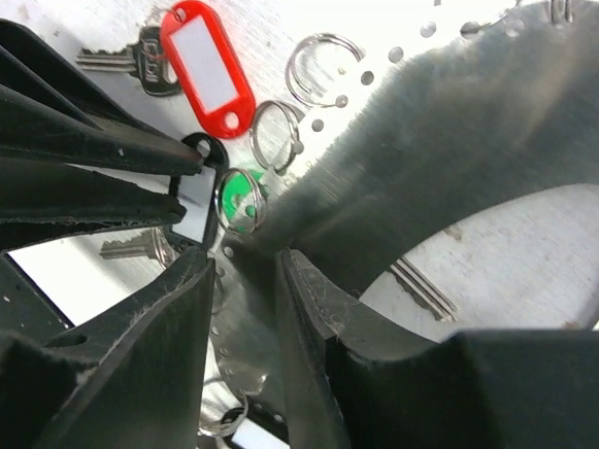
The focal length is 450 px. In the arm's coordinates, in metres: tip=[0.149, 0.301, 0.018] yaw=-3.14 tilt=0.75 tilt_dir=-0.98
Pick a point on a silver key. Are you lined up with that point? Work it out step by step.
Silver key: pixel (147, 245)
Where the gripper would land if it went straight down: (263, 241)
Gap right in the picture ≈ -0.052 m
Gap up in the picture ≈ -0.011 m
Picture right, in the arm's axes = (cos(yaw), sin(yaw)) = (cos(-3.14), sin(-3.14)) = (-1.000, -0.002)
Picture up, in the arm's axes = (-sin(yaw), cos(yaw)) = (0.002, -1.000)
Move = gap right · picture right + gap up · picture up = -0.052 · (-1.000, -0.002) + (-0.011) · (0.002, -1.000) = (0.052, 0.011) m
Goal = tip + move = (0.149, 0.301) + (0.052, 0.011) = (0.201, 0.312) m
Distance to move = √(0.052² + 0.011²) = 0.053 m
Lined up (within 0.02 m)? 0.053 ≥ 0.02, so no
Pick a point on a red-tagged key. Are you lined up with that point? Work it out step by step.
Red-tagged key: pixel (196, 44)
Where the gripper would land if it went straight down: (263, 241)
Gap right in the picture ≈ -0.025 m
Gap up in the picture ≈ 0.068 m
Picture right, in the arm's axes = (cos(yaw), sin(yaw)) = (cos(-3.14), sin(-3.14)) = (-1.000, -0.002)
Picture up, in the arm's axes = (-sin(yaw), cos(yaw)) = (0.002, -1.000)
Move = gap right · picture right + gap up · picture up = -0.025 · (-1.000, -0.002) + 0.068 · (0.002, -1.000) = (0.025, -0.068) m
Goal = tip + move = (0.149, 0.301) + (0.025, -0.068) = (0.174, 0.233) m
Distance to move = √(0.025² + (-0.068)²) = 0.072 m
Lined up (within 0.02 m)? 0.072 ≥ 0.02, so no
